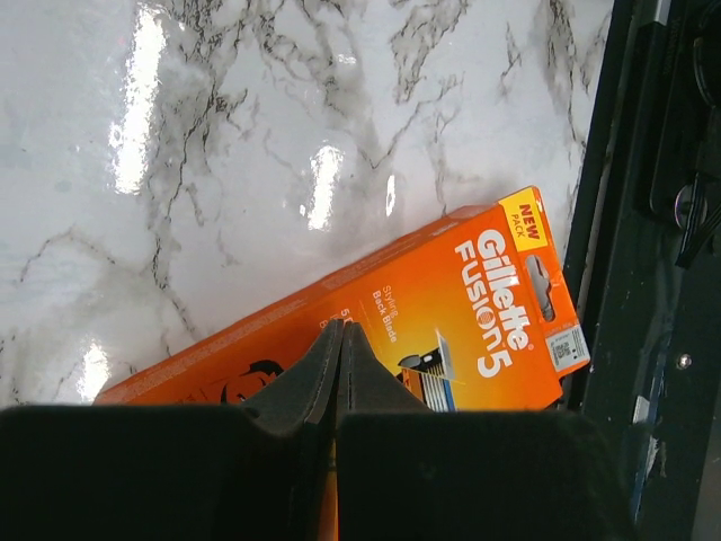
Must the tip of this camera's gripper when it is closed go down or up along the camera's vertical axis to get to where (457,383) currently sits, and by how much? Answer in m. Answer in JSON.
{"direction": "down", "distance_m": 0.028}

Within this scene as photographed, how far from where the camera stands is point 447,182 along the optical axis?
0.207 metres

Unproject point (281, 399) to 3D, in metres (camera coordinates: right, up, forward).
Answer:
(-0.015, -0.023, 0.082)

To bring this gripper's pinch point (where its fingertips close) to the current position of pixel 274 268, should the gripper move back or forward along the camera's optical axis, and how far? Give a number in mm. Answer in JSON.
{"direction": "forward", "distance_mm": 30}

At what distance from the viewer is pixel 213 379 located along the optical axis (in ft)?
0.492

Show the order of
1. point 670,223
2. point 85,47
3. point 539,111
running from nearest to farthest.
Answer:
1. point 85,47
2. point 539,111
3. point 670,223

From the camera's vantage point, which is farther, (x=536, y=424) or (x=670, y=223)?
(x=670, y=223)

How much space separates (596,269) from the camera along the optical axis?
255 mm

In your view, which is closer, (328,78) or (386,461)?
(386,461)

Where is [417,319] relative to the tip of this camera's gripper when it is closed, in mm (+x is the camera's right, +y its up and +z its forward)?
(28, 1, 30)

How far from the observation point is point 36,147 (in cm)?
14.5

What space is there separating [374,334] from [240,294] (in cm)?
5.5

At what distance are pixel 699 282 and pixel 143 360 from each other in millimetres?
324

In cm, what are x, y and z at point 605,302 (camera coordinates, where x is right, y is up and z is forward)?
(14.2, -1.6, 25.6)

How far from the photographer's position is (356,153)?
18.9 cm

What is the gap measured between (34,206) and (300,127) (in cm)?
9.8

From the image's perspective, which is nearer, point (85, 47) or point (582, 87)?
point (85, 47)

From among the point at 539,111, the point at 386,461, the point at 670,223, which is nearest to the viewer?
the point at 386,461

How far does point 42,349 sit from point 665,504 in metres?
0.360

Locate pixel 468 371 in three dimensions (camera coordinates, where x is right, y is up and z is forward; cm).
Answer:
(4.6, -4.2, 19.3)

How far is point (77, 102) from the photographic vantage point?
0.148 m

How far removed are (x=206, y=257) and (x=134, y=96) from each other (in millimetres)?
62

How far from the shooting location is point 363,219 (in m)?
0.192

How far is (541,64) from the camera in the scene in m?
0.224

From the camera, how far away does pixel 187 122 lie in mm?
162

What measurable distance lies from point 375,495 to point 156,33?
17.8 centimetres

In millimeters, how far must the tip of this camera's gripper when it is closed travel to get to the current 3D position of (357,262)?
47
